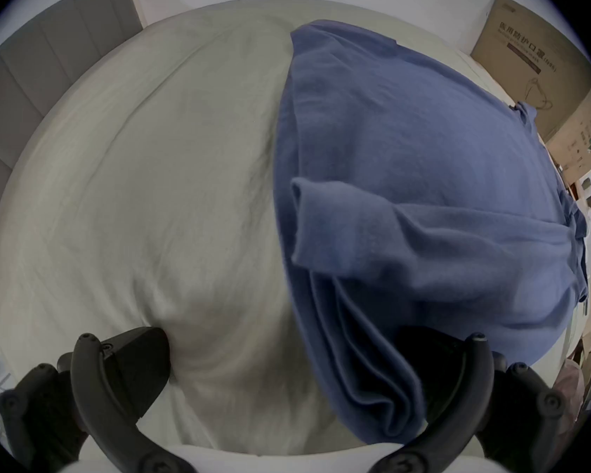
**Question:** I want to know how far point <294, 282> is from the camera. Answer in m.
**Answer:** 0.080 meters

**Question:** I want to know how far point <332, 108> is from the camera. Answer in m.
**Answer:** 0.102 meters

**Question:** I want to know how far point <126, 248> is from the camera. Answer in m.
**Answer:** 0.073 meters

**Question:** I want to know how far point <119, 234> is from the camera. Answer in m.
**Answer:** 0.075 meters

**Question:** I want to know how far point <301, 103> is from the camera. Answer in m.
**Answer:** 0.101 meters

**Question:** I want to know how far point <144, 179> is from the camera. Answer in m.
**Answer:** 0.084 meters

